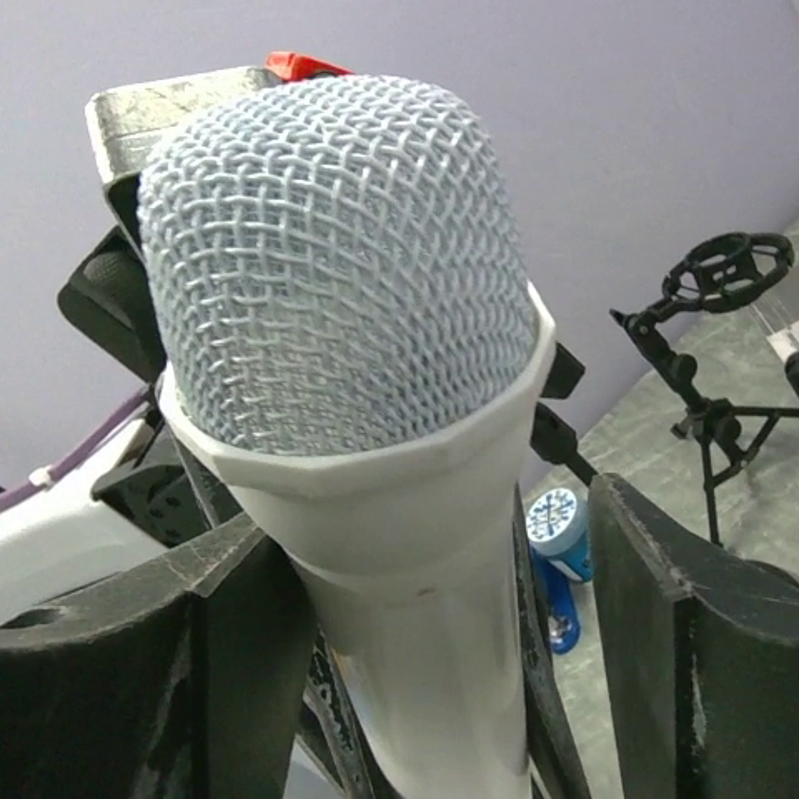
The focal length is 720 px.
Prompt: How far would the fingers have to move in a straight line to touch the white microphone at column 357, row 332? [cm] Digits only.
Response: 7.5

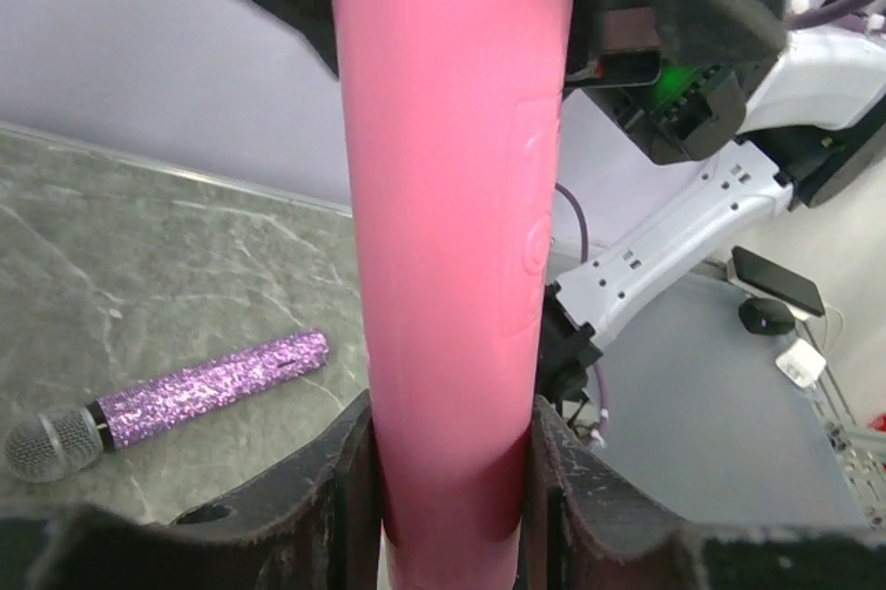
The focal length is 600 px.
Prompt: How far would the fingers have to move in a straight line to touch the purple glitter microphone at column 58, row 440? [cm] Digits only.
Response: 37.1

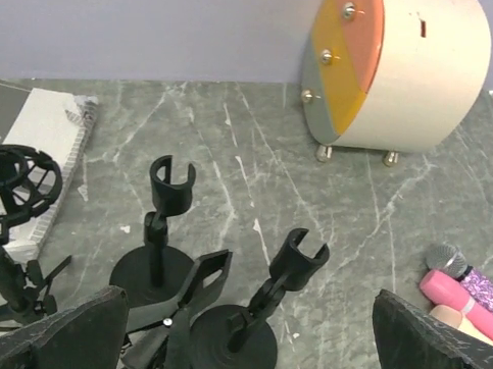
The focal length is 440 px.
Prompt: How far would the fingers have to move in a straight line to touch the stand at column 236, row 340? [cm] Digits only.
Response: 34.3

